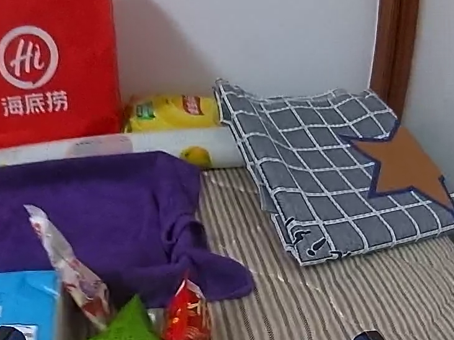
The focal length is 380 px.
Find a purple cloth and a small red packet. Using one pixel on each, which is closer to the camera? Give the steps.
Purple cloth: at (123, 210), depth ≈ 40.7 cm
Small red packet: at (188, 319), depth ≈ 23.0 cm
Depths: 23.0 < 40.7
Closer: small red packet
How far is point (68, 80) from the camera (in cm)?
44.4
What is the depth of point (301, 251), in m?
0.33
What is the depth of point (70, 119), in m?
0.48
